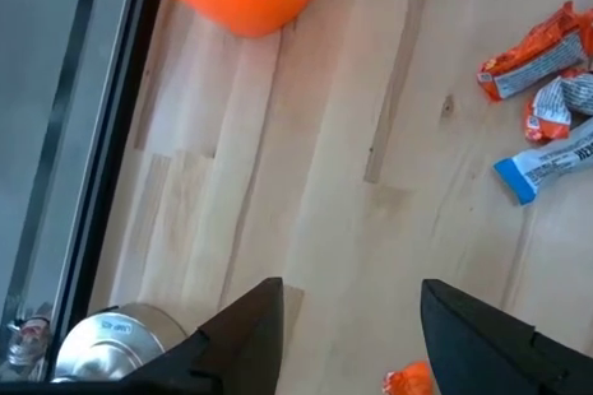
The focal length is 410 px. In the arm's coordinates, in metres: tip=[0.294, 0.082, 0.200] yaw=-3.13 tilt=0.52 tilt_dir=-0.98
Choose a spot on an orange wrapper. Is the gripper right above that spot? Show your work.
Orange wrapper: at (563, 41)
Where the gripper would land: (415, 269)
Gap right in the image: about 0.098 m
Gap up in the image: about 0.146 m
Image right, in the arm's axes = (cos(yaw), sin(yaw)) = (cos(-3.13), sin(-3.13)) = (-1.000, -0.012)
Image up, in the arm's axes = (-sin(yaw), cos(yaw)) = (0.012, -1.000)
Move = gap right * image right + gap up * image up = 0.098 * (-1.000, -0.012) + 0.146 * (0.012, -1.000) = (-0.096, -0.147) m
Target = tip + move = (0.294, 0.082) + (-0.096, -0.147) = (0.198, -0.065) m
Length of the move = sqrt((-0.096)^2 + (-0.147)^2) = 0.176 m
Lined up (within 0.02 m)? 0.176 >= 0.02, so no
